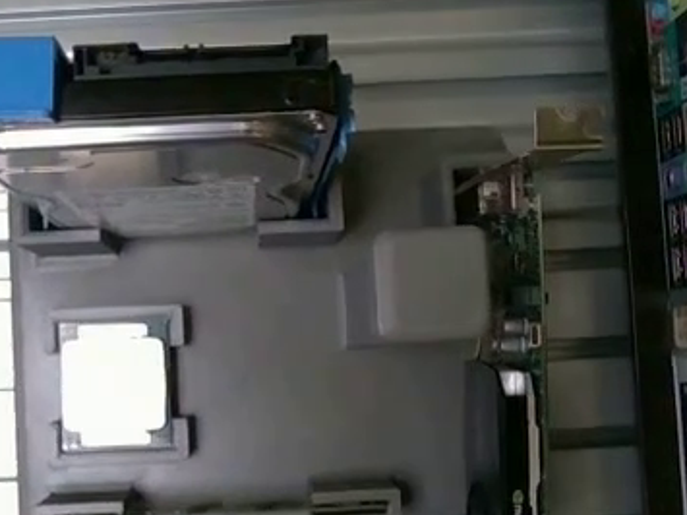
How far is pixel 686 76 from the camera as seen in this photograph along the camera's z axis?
324mm

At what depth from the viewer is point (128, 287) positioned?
32.0 centimetres

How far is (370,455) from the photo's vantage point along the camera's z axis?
0.324m

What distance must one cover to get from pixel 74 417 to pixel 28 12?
184 mm

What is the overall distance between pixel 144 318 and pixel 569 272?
0.618 feet

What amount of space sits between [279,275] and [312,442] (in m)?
0.073

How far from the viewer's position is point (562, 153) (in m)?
0.230

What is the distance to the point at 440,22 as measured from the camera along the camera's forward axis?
1.182ft

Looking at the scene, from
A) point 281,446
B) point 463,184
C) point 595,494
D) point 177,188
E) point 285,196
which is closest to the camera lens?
point 177,188

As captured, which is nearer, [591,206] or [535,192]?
[535,192]

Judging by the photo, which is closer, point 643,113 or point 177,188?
point 177,188

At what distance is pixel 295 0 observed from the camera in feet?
1.162

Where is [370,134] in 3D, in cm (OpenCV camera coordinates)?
(1.1, -5.4, 34.7)

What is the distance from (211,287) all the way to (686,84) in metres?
0.208

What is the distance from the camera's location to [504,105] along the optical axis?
1.179 feet

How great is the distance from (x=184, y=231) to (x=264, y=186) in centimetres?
7.8

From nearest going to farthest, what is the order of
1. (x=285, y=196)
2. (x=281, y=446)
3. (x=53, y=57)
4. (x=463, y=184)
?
(x=53, y=57)
(x=285, y=196)
(x=463, y=184)
(x=281, y=446)

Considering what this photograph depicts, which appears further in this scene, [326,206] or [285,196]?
[326,206]

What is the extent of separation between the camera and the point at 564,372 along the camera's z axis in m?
0.347

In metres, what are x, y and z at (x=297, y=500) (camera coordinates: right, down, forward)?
(-0.020, 0.103, 0.318)

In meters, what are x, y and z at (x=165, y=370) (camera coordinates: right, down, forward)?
(-0.073, 0.047, 0.306)

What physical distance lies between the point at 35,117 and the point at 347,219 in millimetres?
180

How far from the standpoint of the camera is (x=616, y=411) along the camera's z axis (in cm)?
34.7
